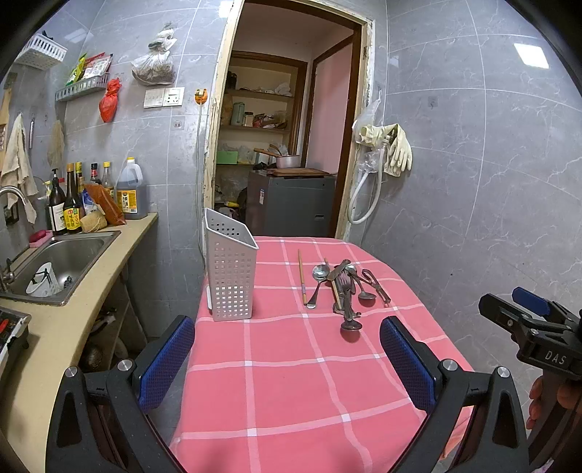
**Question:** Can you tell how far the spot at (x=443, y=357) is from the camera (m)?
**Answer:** 0.301

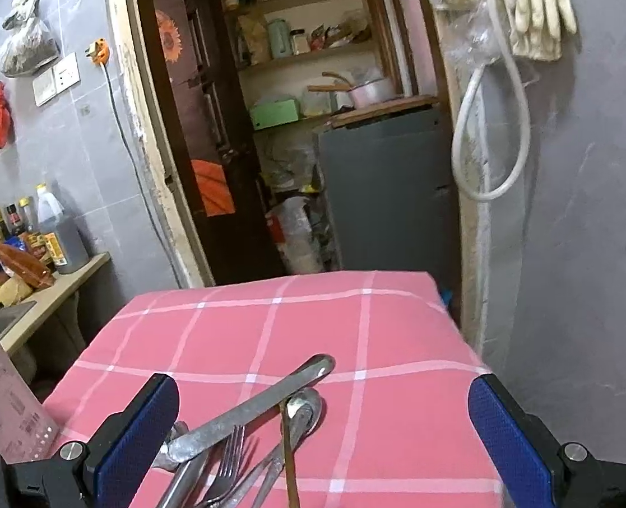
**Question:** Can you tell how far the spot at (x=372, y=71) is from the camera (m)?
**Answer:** 1.666

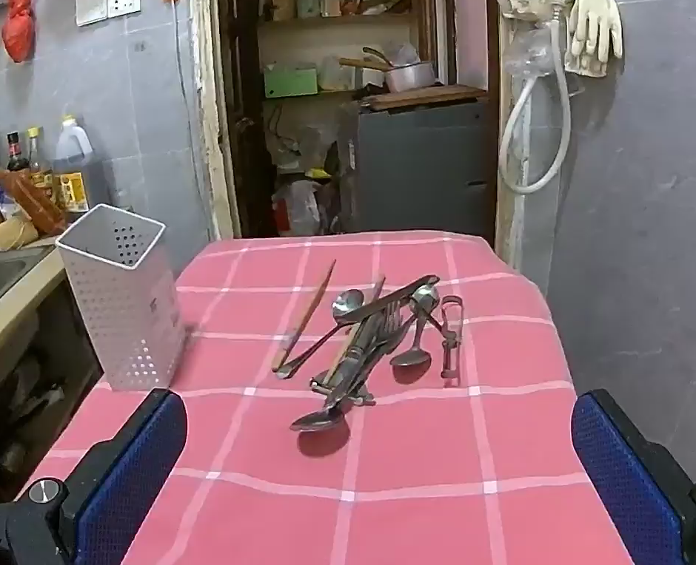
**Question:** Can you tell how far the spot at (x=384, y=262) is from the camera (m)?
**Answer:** 0.632

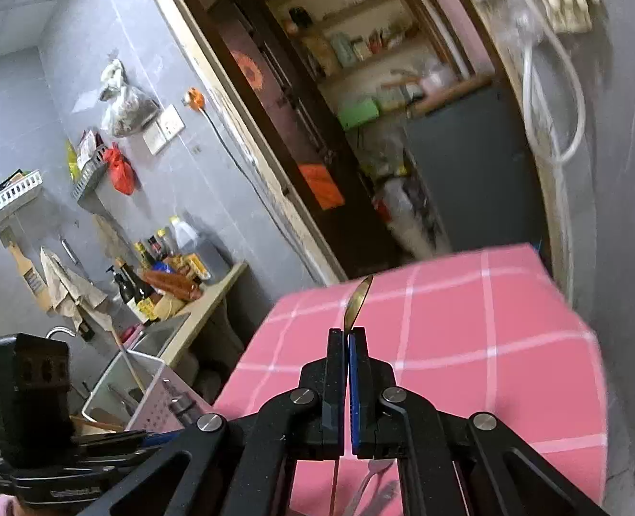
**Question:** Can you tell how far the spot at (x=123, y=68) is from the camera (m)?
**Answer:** 0.660

